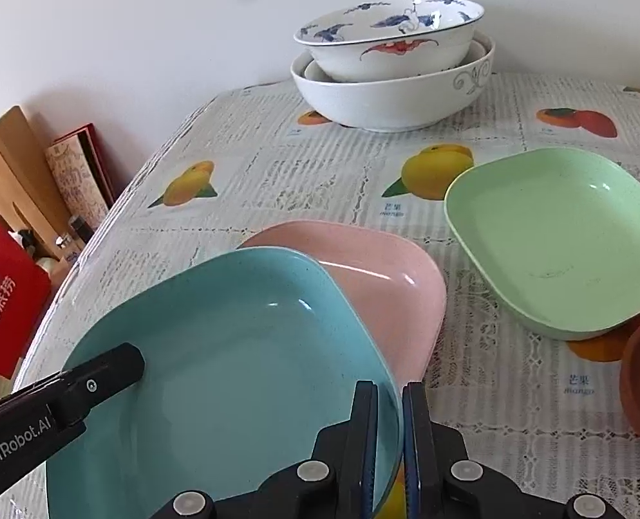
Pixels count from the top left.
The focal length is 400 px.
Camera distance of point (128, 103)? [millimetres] Its depth is about 609 mm.
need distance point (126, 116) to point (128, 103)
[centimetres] They're about 2.9 cm apart.
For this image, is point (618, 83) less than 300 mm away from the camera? no
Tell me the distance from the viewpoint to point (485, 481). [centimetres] Around 6.4 cm.
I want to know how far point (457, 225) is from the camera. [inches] About 9.2 in from the camera.
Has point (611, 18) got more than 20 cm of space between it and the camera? yes
